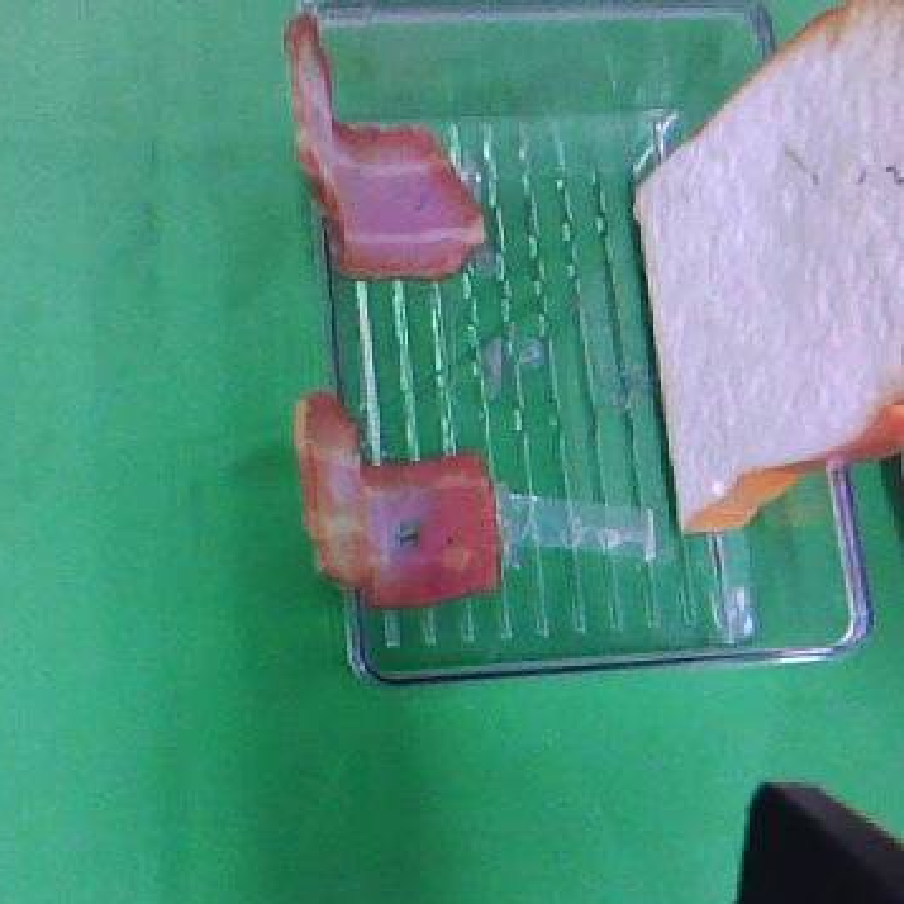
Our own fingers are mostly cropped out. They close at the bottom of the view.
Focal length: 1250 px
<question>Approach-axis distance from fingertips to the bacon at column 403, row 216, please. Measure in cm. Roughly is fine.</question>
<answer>29</answer>
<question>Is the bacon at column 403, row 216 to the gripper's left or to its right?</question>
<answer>right</answer>
